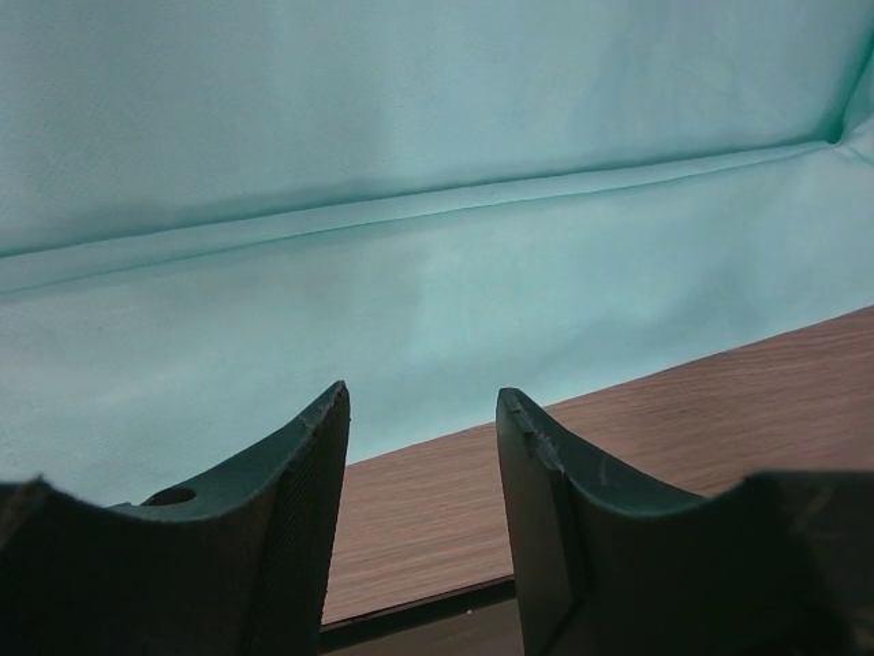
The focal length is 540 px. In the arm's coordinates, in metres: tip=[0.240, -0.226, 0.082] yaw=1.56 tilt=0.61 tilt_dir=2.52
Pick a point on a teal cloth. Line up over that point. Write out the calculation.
Teal cloth: at (439, 204)
Where the gripper would land: (363, 318)
Gap right in the image ≈ 0.030 m
Gap up in the image ≈ 0.041 m
Image right, in the arm's axes = (cos(yaw), sin(yaw)) = (cos(1.56), sin(1.56)) = (0.011, 1.000)
Image up, in the arm's axes = (-sin(yaw), cos(yaw)) = (-1.000, 0.011)
Move = gap right × image right + gap up × image up = 0.030 × (0.011, 1.000) + 0.041 × (-1.000, 0.011) = (-0.041, 0.030) m
New position = tip + move = (0.240, -0.226) + (-0.041, 0.030) = (0.199, -0.196) m
Length of the move = √((-0.041)² + 0.030²) = 0.051 m
Lined up to begin with (within 0.02 m)? 0.051 ≥ 0.02, so no
